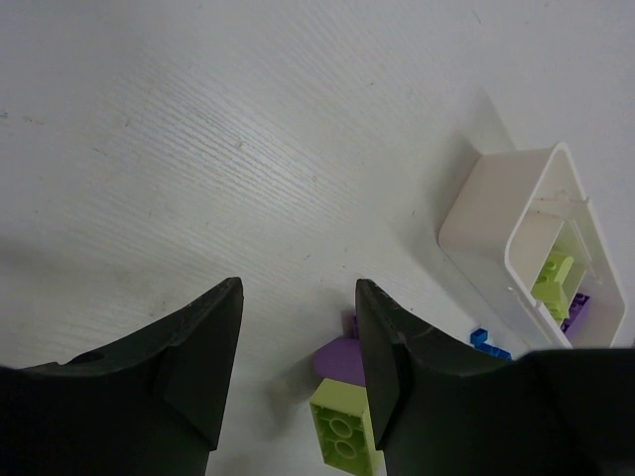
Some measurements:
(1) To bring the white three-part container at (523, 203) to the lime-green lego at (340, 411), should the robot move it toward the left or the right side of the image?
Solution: Left
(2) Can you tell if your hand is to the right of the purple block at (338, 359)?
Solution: No
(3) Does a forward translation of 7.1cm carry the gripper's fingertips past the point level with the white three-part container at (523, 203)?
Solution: No
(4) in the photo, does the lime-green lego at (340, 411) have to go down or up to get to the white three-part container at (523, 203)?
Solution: Up
